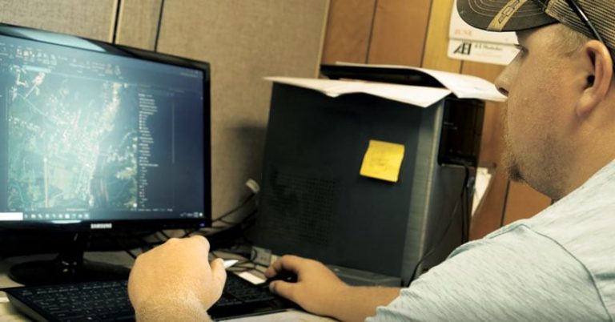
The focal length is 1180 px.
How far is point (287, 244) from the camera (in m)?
2.254
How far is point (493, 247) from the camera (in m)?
1.408
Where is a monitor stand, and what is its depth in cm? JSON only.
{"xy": [66, 268], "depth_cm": 193.8}
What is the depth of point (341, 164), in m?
2.209
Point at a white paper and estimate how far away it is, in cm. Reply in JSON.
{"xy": [369, 88], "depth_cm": 216.1}
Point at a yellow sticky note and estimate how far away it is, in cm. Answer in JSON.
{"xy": [383, 160], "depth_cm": 216.6}
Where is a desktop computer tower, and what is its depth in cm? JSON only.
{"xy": [354, 200], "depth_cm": 218.7}
